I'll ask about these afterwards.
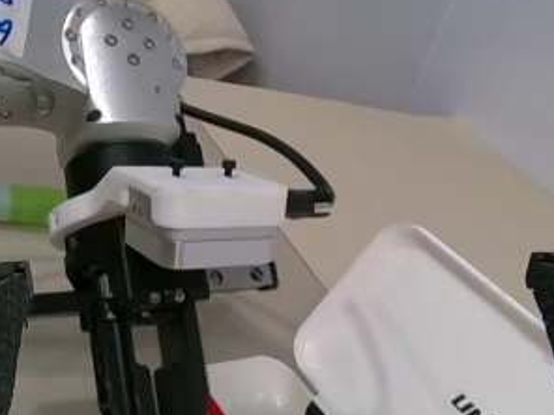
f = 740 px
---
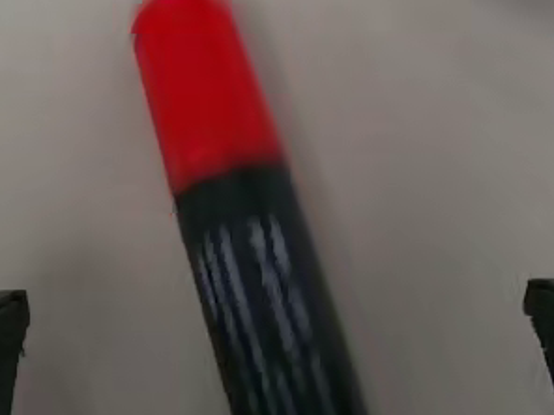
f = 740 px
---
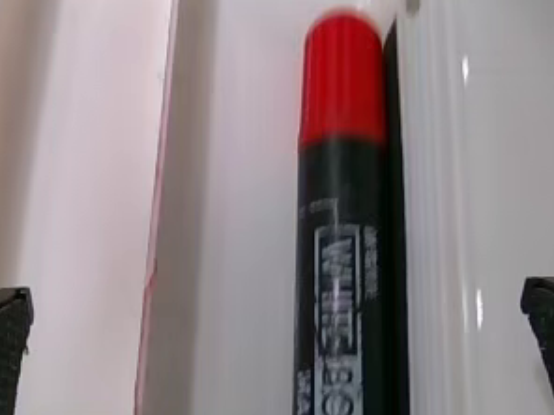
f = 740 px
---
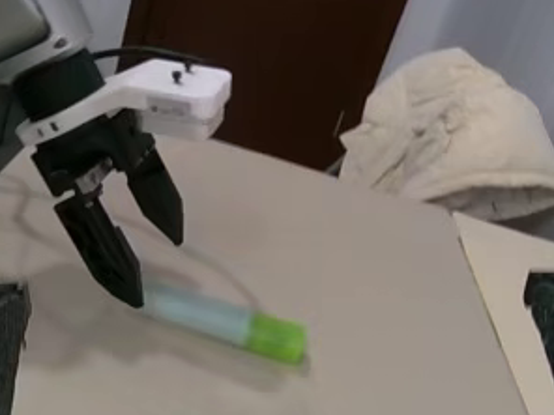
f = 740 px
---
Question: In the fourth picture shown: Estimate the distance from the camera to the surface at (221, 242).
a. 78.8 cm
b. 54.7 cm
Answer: b

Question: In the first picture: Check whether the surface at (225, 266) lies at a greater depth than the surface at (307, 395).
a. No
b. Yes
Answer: a

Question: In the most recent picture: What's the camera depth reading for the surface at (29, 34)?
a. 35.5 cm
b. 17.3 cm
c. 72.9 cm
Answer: a

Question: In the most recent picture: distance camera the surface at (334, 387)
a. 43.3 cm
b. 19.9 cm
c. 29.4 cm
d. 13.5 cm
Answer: a

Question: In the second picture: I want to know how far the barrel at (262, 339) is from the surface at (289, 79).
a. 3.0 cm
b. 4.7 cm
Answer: b

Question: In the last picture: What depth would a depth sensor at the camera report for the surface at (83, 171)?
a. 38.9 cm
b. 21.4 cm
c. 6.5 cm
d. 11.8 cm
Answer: a

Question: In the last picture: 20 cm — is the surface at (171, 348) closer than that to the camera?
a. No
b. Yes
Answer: a

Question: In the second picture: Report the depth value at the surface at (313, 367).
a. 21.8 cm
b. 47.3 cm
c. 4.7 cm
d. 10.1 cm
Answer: d

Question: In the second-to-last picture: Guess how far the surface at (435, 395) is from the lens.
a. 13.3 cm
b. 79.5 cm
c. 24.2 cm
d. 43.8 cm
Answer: a

